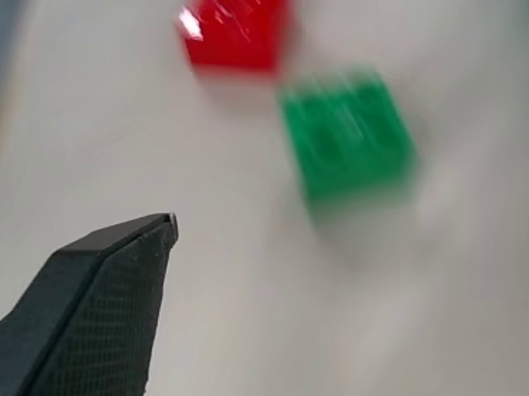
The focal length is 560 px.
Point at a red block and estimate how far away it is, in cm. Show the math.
Location: (232, 23)
Edges: (178, 17), (287, 26)
Span in the image = √((287 - 178)² + (26 - 17)²) = 109 px
Actual span ≈ 3.8 cm
Depth = focal length × actual span / span in the image = 560 × 3.8 / 109 = 19.5 cm
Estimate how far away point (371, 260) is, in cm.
16.8
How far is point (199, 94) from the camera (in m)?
0.201
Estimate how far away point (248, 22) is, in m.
0.191
